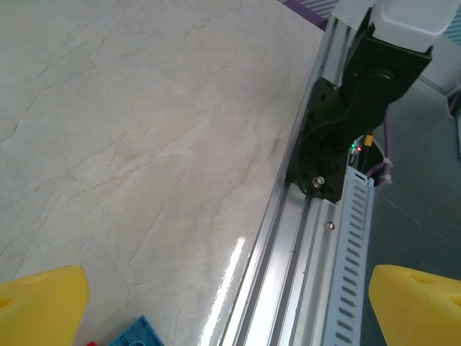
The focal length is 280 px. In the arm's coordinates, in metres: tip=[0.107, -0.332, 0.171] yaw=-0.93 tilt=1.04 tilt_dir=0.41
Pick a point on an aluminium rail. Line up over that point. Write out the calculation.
Aluminium rail: pixel (288, 259)
Going straight down, the gripper lands at: (155, 316)
Error right in the picture ≈ 0.124 m
Error up in the picture ≈ 0.053 m
Picture right, in the arm's axes = (cos(yaw), sin(yaw)) = (cos(-0.93), sin(-0.93)) = (0.598, -0.802)
Picture up, in the arm's axes = (-sin(yaw), cos(yaw)) = (0.802, 0.598)
Move = error right × picture right + error up × picture up = 0.124 × (0.598, -0.802) + 0.053 × (0.802, 0.598) = (0.117, -0.068) m
Goal = tip + move = (0.107, -0.332) + (0.117, -0.068) = (0.224, -0.400) m
Distance to move = √(0.117² + (-0.068)²) = 0.135 m
Lined up to begin with (within 0.02 m)? 0.135 ≥ 0.02, so no
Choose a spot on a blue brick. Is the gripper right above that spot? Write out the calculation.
Blue brick: pixel (137, 333)
Going straight down, the gripper lands at: (155, 316)
Error right in the picture ≈ -0.015 m
Error up in the picture ≈ -0.013 m
Picture right, in the arm's axes = (cos(yaw), sin(yaw)) = (cos(-0.93), sin(-0.93)) = (0.598, -0.802)
Picture up, in the arm's axes = (-sin(yaw), cos(yaw)) = (0.802, 0.598)
Move = error right × picture right + error up × picture up = -0.015 × (0.598, -0.802) + (-0.013) × (0.802, 0.598) = (-0.019, 0.004) m
Goal = tip + move = (0.107, -0.332) + (-0.019, 0.004) = (0.088, -0.328) m
Distance to move = √((-0.019)² + 0.004²) = 0.019 m
Lined up (within 0.02 m)? 0.019 < 0.02, so yes
